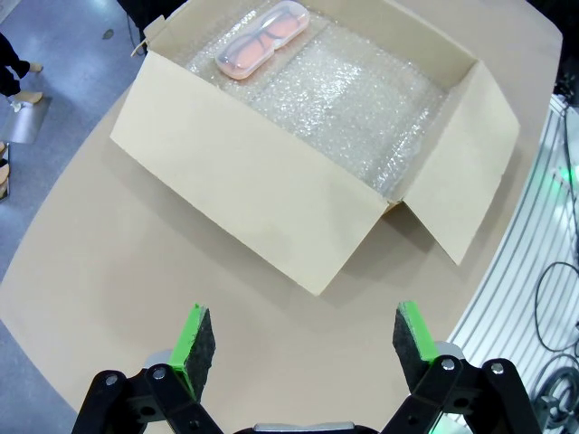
additional distance the surface at 14,265 beyond the surface at 521,400:
13.0 in
which nearer the surface at 44,252 or the surface at 30,71:
The surface at 44,252
the surface at 439,396 depth estimate:
3.0 in
the surface at 79,165 camera distance:
16.8 in
the surface at 293,58 range from camera:
17.5 in
3D distance between the surface at 293,58 and the surface at 79,165:
14.3 in
